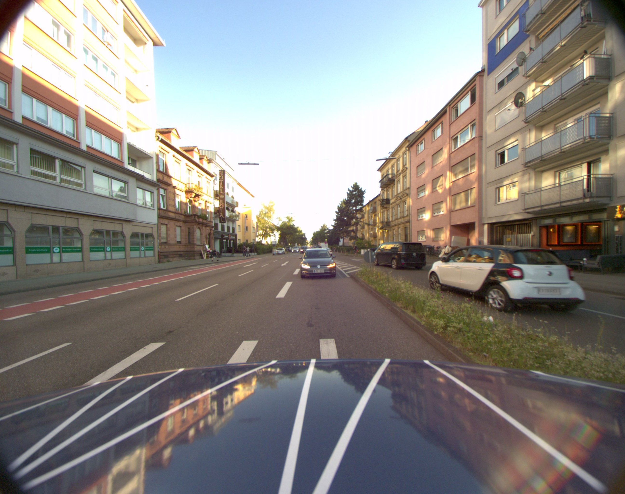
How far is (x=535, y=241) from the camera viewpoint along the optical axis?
46.1 feet

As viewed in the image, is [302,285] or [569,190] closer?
[302,285]

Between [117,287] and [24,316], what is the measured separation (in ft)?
16.0

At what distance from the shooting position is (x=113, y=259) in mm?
17382

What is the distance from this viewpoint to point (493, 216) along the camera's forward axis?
17.0m

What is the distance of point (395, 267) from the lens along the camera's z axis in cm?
1453

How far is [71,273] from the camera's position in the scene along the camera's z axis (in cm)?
1421

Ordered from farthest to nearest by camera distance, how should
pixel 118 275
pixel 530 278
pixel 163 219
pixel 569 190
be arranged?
pixel 163 219 → pixel 118 275 → pixel 569 190 → pixel 530 278

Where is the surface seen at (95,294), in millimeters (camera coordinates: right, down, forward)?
(-8921, 1835, 8986)

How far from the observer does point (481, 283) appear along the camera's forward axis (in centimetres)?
542

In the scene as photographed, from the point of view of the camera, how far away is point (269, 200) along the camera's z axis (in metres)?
57.7

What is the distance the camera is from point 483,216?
18042mm

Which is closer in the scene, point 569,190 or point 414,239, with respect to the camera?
point 569,190

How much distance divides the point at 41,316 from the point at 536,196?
73.4ft

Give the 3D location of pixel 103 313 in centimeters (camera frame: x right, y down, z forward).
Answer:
(-589, 179, 614)

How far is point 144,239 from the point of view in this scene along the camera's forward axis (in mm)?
20638

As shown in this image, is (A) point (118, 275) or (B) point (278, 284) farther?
(A) point (118, 275)

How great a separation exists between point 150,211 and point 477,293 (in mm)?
25745

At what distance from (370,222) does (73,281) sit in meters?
51.6

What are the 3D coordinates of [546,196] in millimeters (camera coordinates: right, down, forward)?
(13137, -2996, 12406)

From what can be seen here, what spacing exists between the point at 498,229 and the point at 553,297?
55.5ft

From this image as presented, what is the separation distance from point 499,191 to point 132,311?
23.6 m

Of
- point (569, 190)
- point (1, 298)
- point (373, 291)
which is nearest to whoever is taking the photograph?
point (373, 291)
